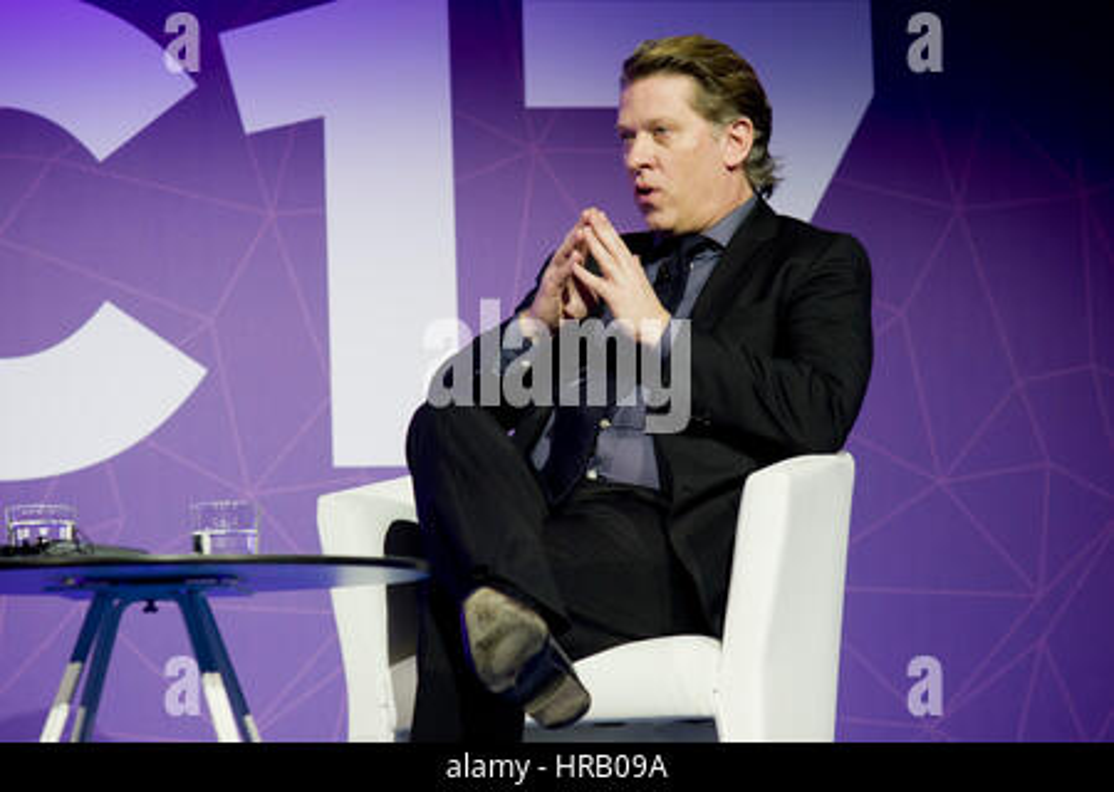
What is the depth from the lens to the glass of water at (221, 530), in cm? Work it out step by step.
Edge pixels: (191, 533), (258, 533)
Physical size across the line of sight: about 10.9 cm
Apparent size = 258 - 191 = 67 px
Focal length: about 3210 px
Depth = focal length * physical size / apparent size = 3210 * 10.9 / 67 = 522.2 cm
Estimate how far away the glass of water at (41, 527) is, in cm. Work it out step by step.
Edge pixels: (5, 526), (75, 522)
Physical size across the line of sight: about 11.0 cm
Apparent size = sqrt((75 - 5)^2 + (526 - 522)^2) = 70 px
Depth = focal length * physical size / apparent size = 3210 * 11.0 / 70 = 504.4 cm
